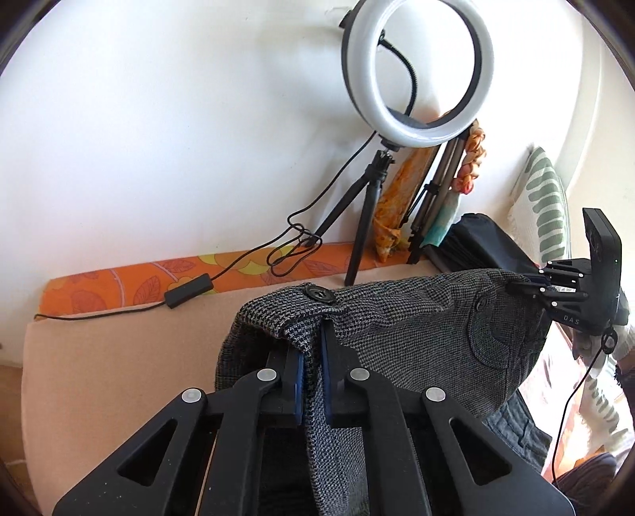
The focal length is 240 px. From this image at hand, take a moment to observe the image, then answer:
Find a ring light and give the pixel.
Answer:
(417,68)

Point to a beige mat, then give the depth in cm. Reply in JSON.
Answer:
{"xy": [119, 377], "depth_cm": 17.1}

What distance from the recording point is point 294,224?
1.181 feet

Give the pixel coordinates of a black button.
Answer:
(318, 295)

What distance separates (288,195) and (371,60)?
207 millimetres

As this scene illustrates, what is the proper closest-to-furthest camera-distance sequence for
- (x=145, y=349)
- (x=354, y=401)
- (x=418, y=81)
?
(x=354, y=401), (x=145, y=349), (x=418, y=81)

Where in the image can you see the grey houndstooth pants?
[417,337]

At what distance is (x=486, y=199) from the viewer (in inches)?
21.23

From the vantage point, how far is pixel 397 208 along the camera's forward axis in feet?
1.246

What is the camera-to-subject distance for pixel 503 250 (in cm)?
37.0

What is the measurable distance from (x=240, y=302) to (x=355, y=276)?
0.527 feet

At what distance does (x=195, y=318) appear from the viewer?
252 mm

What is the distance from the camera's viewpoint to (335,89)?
24.0 centimetres

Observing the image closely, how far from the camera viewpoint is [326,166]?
0.314 meters

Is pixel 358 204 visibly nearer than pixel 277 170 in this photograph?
No

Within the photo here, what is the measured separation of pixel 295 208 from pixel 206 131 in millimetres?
166

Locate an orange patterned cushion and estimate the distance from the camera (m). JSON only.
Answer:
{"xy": [119, 282], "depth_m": 0.256}

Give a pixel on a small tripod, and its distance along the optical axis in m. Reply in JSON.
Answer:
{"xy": [365, 222], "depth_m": 0.313}

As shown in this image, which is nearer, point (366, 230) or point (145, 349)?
point (145, 349)

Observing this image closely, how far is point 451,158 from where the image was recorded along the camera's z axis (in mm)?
307

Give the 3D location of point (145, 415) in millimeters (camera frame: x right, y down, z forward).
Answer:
(-159, 143, 155)

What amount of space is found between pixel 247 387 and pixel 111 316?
271 mm

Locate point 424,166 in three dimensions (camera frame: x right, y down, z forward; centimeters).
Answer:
(17.7, -15.5, 34.2)
